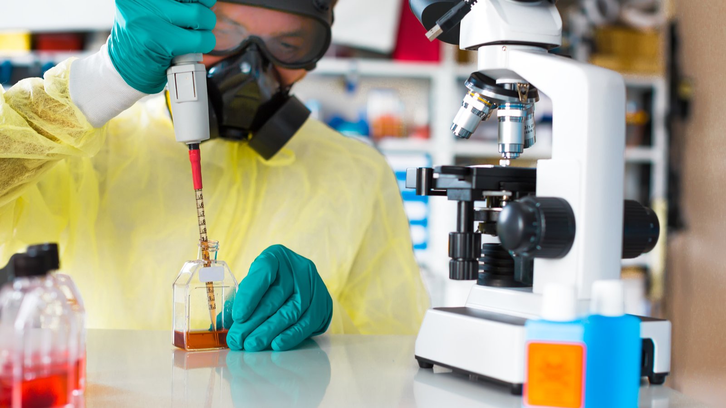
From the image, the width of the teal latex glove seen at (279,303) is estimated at 95 millimeters.
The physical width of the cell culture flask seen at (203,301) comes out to 47 millimeters.
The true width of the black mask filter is 88 millimeters.
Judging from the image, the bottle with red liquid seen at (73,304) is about 94 millimeters long.
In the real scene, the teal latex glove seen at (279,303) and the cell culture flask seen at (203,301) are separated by 65 millimeters, point to point.
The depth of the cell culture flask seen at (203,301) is 805 millimeters.
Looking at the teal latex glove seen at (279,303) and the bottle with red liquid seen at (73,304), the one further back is the teal latex glove.
